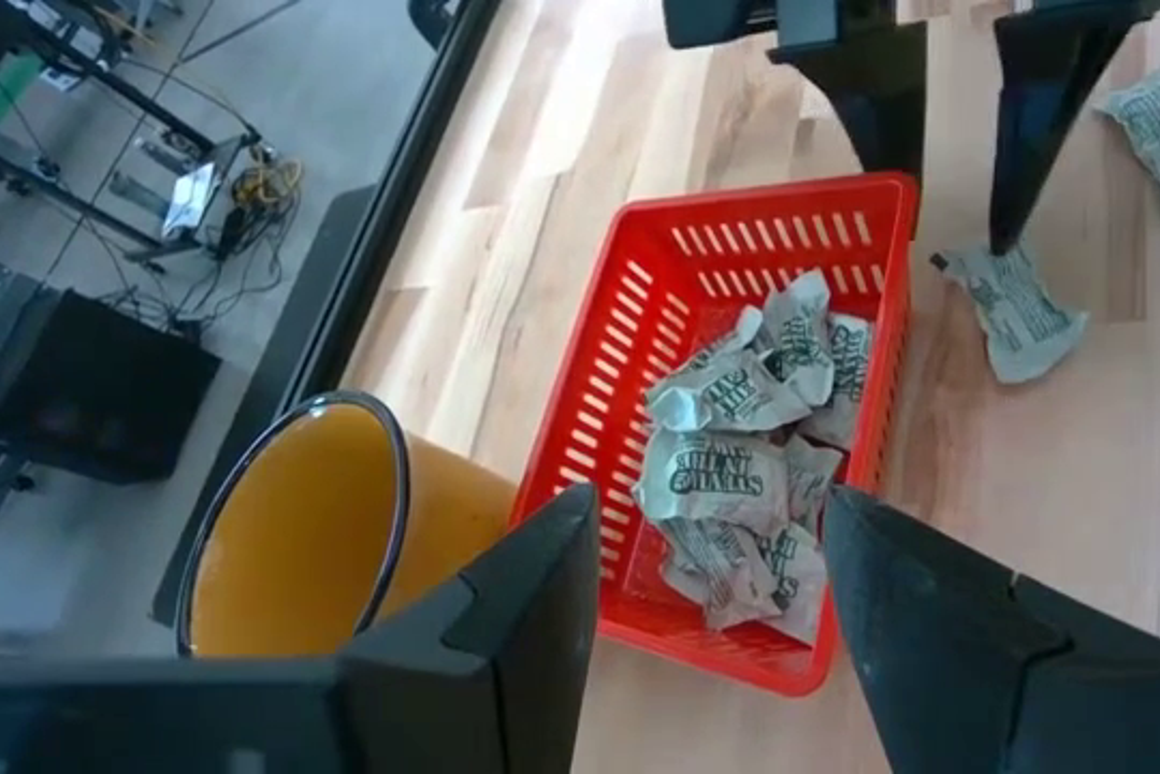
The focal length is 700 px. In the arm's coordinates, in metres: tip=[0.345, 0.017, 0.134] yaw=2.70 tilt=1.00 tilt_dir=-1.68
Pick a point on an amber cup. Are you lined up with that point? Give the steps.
Amber cup: at (303, 540)
Spot straight below the gripper: (885, 669)
Error right in the image ≈ -0.201 m
Error up in the image ≈ 0.055 m
Image right, in the arm's axes = (cos(yaw), sin(yaw)) = (cos(2.70), sin(2.70)) = (-0.904, 0.427)
Image up, in the arm's axes = (-sin(yaw), cos(yaw)) = (-0.427, -0.904)
Move = error right · image right + error up · image up = -0.201 · (-0.904, 0.427) + 0.055 · (-0.427, -0.904) = (0.158, -0.136) m
Target = tip + move = (0.345, 0.017) + (0.158, -0.136) = (0.503, -0.119) m
Length of the move = √(0.158² + (-0.136)²) = 0.208 m
Lined up (within 0.02 m)? 0.208 ≥ 0.02, so no
